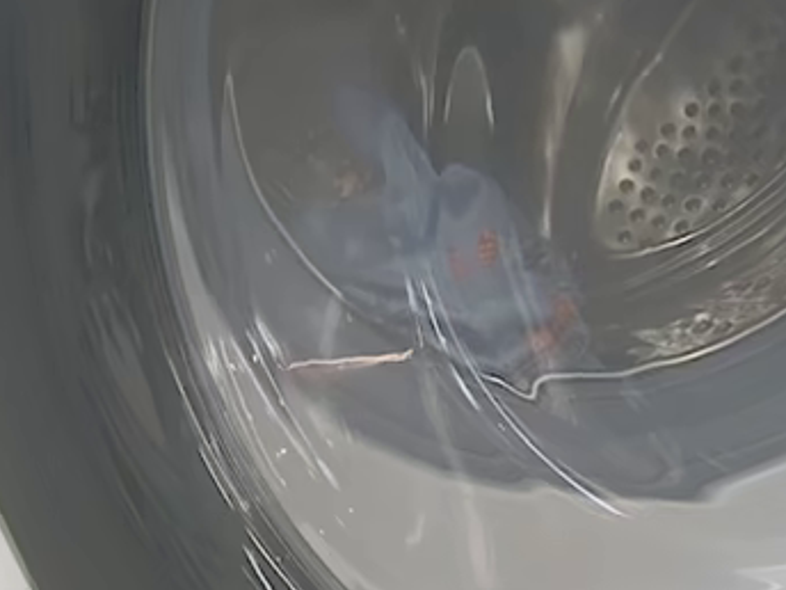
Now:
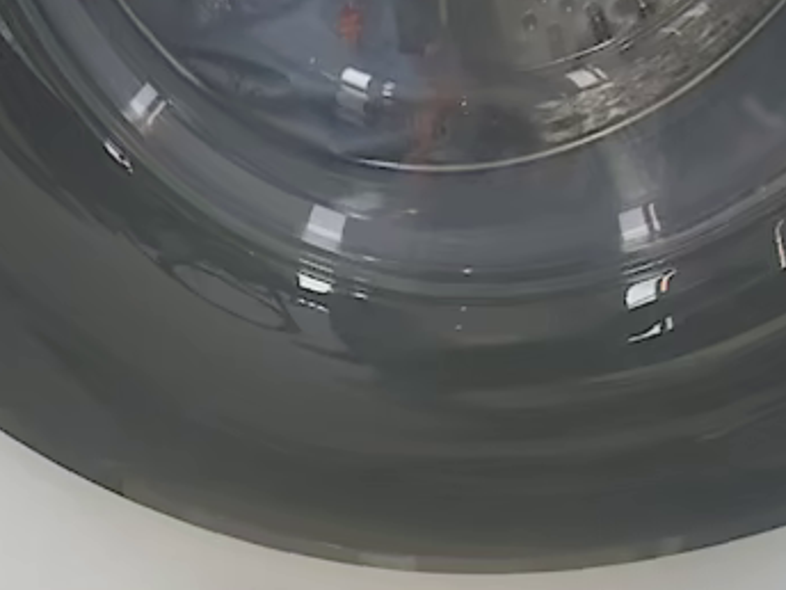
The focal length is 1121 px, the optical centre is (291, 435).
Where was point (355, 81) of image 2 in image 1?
[487, 311]
